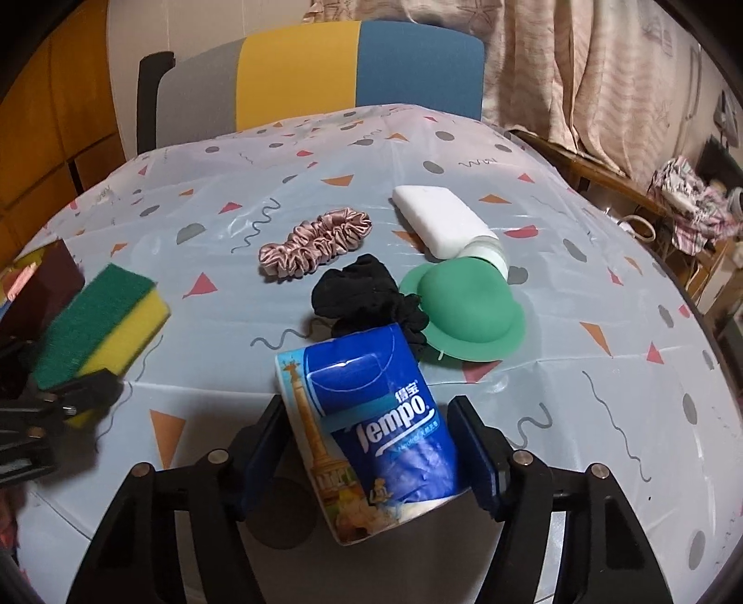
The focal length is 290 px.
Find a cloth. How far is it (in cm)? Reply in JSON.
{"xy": [360, 294], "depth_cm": 11.9}
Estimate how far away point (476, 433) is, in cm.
8.4
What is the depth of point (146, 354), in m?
0.135
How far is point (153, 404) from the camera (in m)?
0.115
